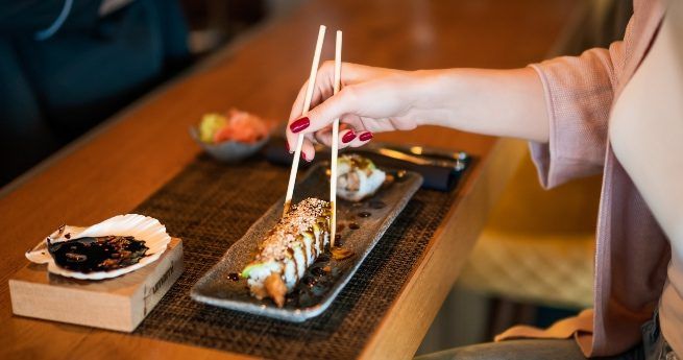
the slate serving plate @ (314, 277) depth (from camera) - 1115 millimeters
the pair of chopsticks @ (333, 129) distance from lens - 1187 millimeters
more remote of the spot at (679, 197) and the spot at (68, 2) - The spot at (68, 2)
depth reading for the wooden chopstick @ (334, 147) - 1171 millimeters
the scallop shell dish @ (102, 247)/the spot at (544, 145) farther from lens - The spot at (544, 145)
depth of the spot at (387, 199) - 1273 millimeters
the wooden chopstick @ (334, 147) → the scallop shell dish @ (102, 247) length - 237 millimeters
